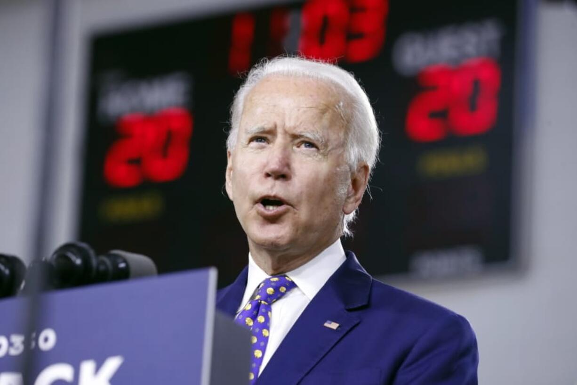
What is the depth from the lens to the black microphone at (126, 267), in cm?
579.6
